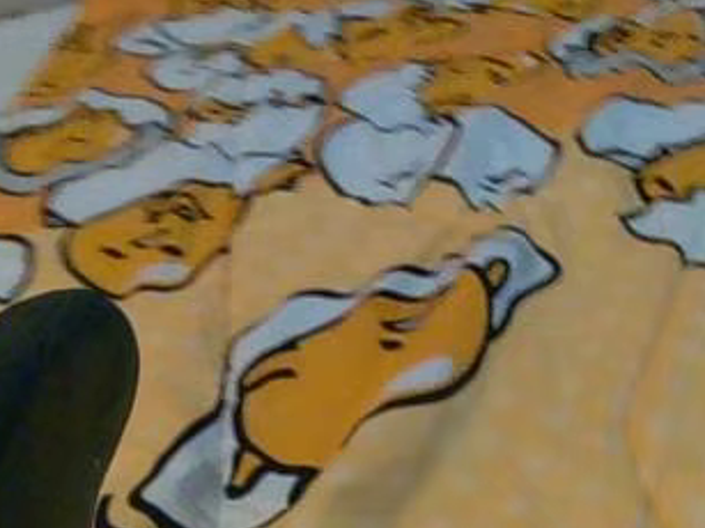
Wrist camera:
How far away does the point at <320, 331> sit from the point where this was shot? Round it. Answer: 43 cm
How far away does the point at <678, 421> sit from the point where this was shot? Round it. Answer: 35 cm
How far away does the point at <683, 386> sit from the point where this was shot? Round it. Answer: 37 cm
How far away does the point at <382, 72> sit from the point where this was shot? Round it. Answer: 73 cm
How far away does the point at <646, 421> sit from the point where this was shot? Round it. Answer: 35 cm
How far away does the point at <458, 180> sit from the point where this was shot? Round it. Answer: 54 cm
